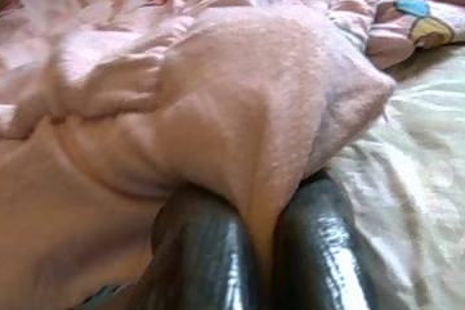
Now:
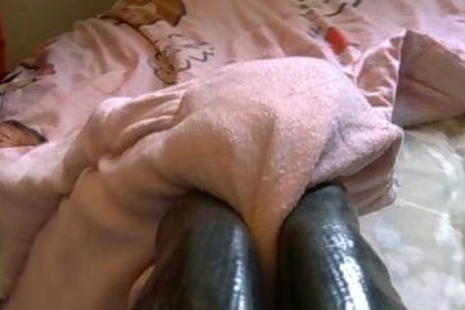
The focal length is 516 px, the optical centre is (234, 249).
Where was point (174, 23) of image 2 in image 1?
out of view
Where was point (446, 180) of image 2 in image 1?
out of view
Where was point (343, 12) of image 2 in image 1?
out of view
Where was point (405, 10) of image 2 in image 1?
out of view
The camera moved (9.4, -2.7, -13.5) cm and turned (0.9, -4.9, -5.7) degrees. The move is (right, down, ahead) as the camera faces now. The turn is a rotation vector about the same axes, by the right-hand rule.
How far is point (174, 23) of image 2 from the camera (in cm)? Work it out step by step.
In image 1: out of view, so can't triangulate
Depth ~ 82.8 cm
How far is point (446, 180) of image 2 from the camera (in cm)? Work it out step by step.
In image 1: out of view, so can't triangulate
Depth ~ 59.7 cm
